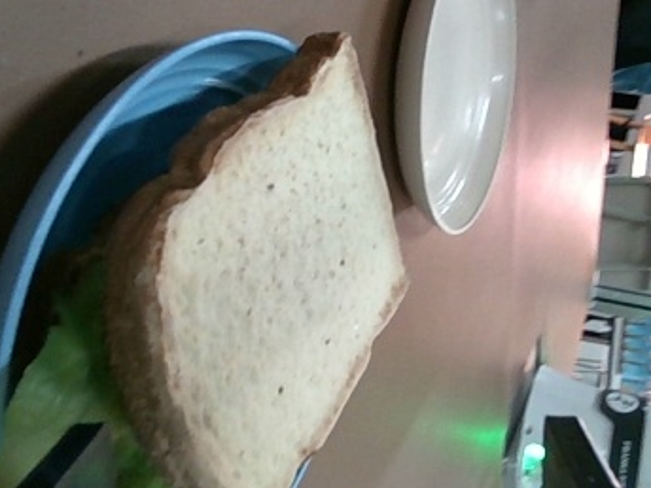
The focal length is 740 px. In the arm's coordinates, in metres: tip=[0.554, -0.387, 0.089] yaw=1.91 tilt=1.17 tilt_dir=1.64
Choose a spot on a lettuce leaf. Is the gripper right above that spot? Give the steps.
Lettuce leaf: at (67, 386)
Going straight down, the gripper lands at: (188, 394)
Offset right in the picture ≈ -0.016 m
Offset up in the picture ≈ 0.007 m
Picture right, in the arm's axes = (cos(yaw), sin(yaw)) = (cos(1.91), sin(1.91)) = (-0.333, 0.943)
Picture up, in the arm's axes = (-sin(yaw), cos(yaw)) = (-0.943, -0.333)
Move = offset right * picture right + offset up * picture up = -0.016 * (-0.333, 0.943) + 0.007 * (-0.943, -0.333) = (-0.001, -0.017) m
New position = tip + move = (0.554, -0.387) + (-0.001, -0.017) = (0.553, -0.404) m
Length of the move = sqrt((-0.001)^2 + (-0.017)^2) = 0.017 m
Lined up (within 0.02 m)? 0.017 < 0.02, so yes
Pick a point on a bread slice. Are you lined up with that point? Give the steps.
Bread slice: at (256, 275)
Going straight down, the gripper lands at: (188, 394)
Offset right in the picture ≈ 0.036 m
Offset up in the picture ≈ 0.015 m
Picture right, in the arm's axes = (cos(yaw), sin(yaw)) = (cos(1.91), sin(1.91)) = (-0.333, 0.943)
Picture up, in the arm's axes = (-sin(yaw), cos(yaw)) = (-0.943, -0.333)
Move = offset right * picture right + offset up * picture up = 0.036 * (-0.333, 0.943) + 0.015 * (-0.943, -0.333) = (-0.026, 0.029) m
New position = tip + move = (0.554, -0.387) + (-0.026, 0.029) = (0.528, -0.358) m
Length of the move = sqrt((-0.026)^2 + 0.029^2) = 0.039 m
Lined up (within 0.02 m)? 0.039 >= 0.02, so no
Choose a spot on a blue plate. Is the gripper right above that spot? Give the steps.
Blue plate: at (118, 150)
Going straight down, the gripper lands at: (188, 394)
Offset right in the picture ≈ 0.042 m (measured parallel to the ground, though from here the point appears left of the landing spot)
Offset up in the picture ≈ 0.044 m
Picture right, in the arm's axes = (cos(yaw), sin(yaw)) = (cos(1.91), sin(1.91)) = (-0.333, 0.943)
Picture up, in the arm's axes = (-sin(yaw), cos(yaw)) = (-0.943, -0.333)
Move = offset right * picture right + offset up * picture up = 0.042 * (-0.333, 0.943) + 0.044 * (-0.943, -0.333) = (-0.055, 0.025) m
New position = tip + move = (0.554, -0.387) + (-0.055, 0.025) = (0.499, -0.362) m
Length of the move = sqrt((-0.055)^2 + 0.025^2) = 0.060 m
Lined up (within 0.02 m)? 0.060 >= 0.02, so no
